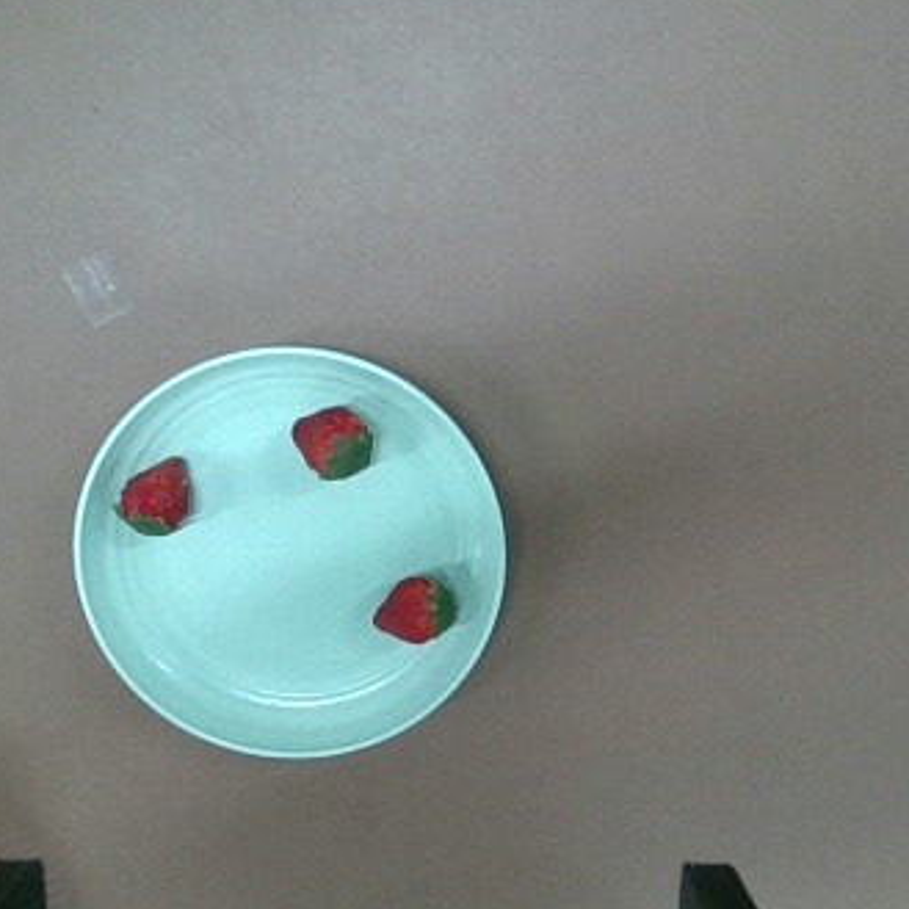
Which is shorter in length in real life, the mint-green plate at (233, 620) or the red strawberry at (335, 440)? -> the red strawberry
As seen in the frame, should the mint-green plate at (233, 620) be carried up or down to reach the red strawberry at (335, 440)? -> up
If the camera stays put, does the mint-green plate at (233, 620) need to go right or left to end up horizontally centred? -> right
